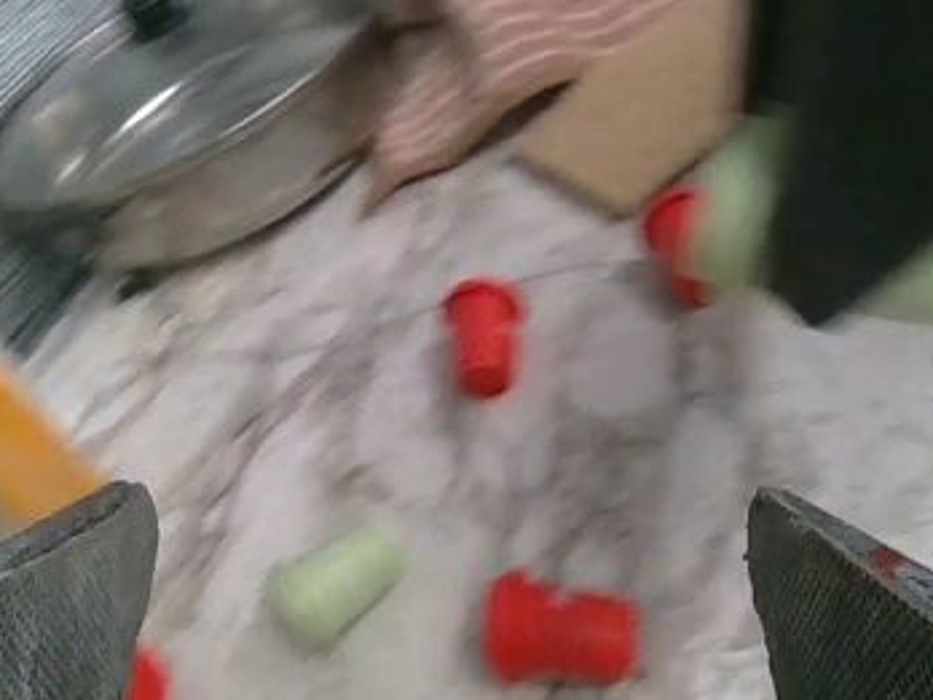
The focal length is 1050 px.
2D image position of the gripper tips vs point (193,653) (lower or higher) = higher
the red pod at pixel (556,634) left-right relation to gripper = right
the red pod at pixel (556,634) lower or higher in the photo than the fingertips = lower
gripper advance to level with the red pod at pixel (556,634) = 61 mm
